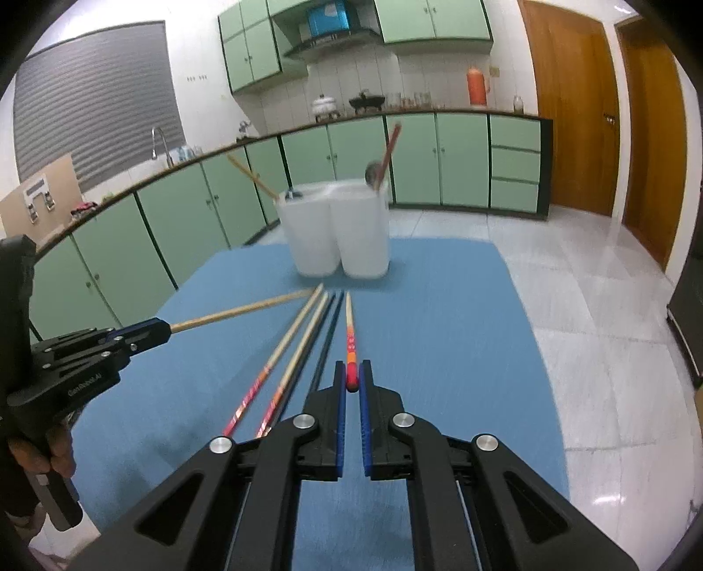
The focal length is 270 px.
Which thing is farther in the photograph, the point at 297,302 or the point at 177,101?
the point at 177,101

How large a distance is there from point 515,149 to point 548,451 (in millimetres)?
1917

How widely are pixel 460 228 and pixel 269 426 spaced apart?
170.9 centimetres

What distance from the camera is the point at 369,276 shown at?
0.379 meters

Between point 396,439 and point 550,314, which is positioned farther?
point 550,314

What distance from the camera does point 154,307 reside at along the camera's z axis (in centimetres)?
125.8

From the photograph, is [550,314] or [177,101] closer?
[550,314]

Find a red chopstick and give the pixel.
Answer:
[390,147]

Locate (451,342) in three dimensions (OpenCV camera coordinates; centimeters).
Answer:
(10.2, 4.4, 26.2)

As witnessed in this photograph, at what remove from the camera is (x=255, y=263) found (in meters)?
0.482

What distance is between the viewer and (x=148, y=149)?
1.365 meters

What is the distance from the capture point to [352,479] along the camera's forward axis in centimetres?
16.8

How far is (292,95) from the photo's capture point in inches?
84.83

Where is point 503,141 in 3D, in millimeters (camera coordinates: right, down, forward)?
(1017, -1060, 1370)

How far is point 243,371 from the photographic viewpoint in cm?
27.1

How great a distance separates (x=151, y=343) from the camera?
0.158m

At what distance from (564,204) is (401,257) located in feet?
8.175

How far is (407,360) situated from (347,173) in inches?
80.77
